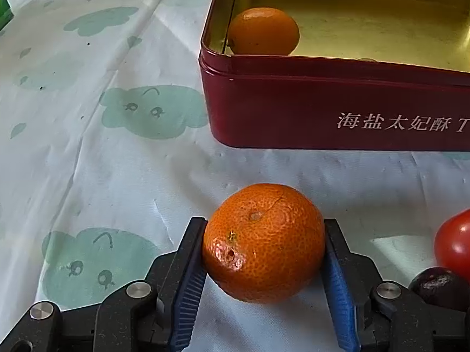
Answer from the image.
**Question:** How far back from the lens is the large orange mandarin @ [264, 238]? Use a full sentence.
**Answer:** The camera is separated from the large orange mandarin @ [264, 238] by 94 mm.

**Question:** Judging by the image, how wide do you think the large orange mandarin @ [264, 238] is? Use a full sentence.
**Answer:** The estimated width of the large orange mandarin @ [264, 238] is 38 mm.

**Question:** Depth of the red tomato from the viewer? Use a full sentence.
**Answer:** Measured from the camera, the red tomato is 100 mm away.

